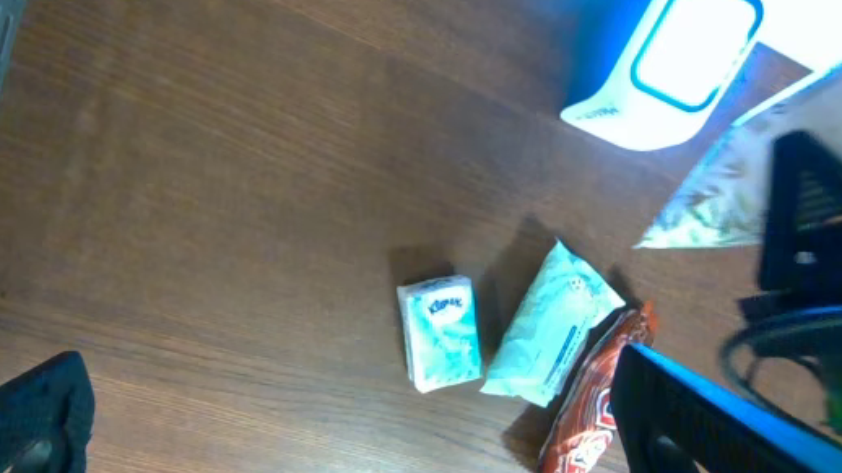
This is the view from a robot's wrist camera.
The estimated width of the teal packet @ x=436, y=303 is 5 cm.
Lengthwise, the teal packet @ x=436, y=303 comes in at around 8 cm.
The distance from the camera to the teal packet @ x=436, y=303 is 38 cm.
